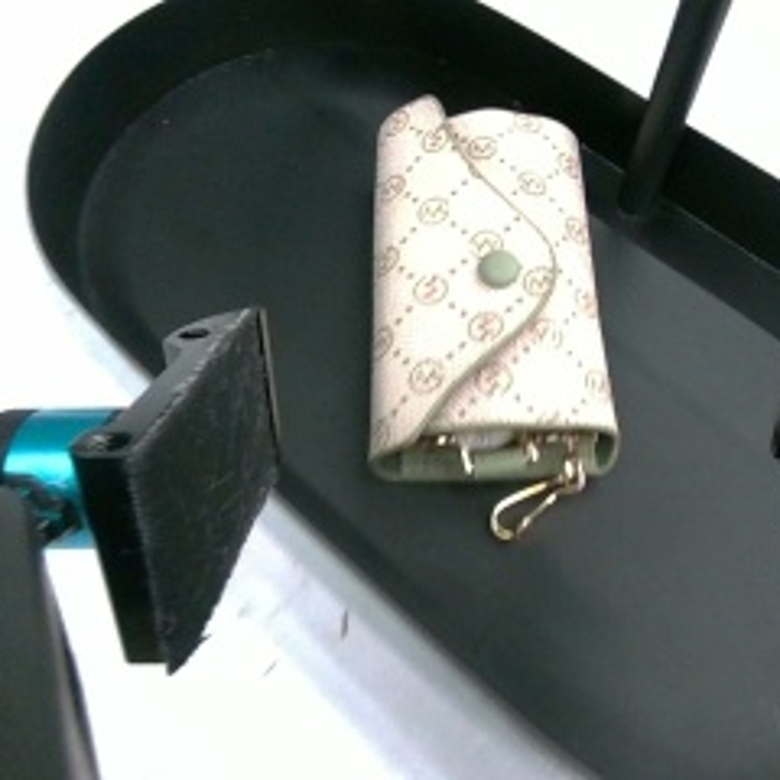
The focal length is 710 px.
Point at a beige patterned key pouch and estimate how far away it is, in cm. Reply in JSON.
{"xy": [492, 411], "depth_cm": 16.9}
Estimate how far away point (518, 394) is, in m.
0.170
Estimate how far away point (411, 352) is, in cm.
17.3
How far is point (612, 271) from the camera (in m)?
0.219
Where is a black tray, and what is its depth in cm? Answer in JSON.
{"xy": [680, 628], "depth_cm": 17.2}
